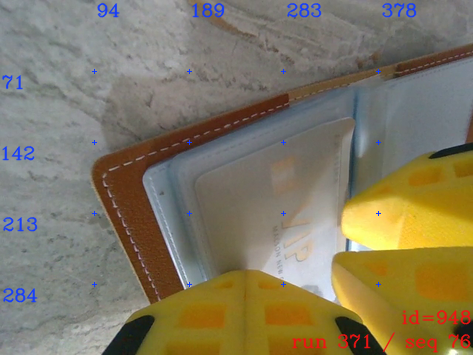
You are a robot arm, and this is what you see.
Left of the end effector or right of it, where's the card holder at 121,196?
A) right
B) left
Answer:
B
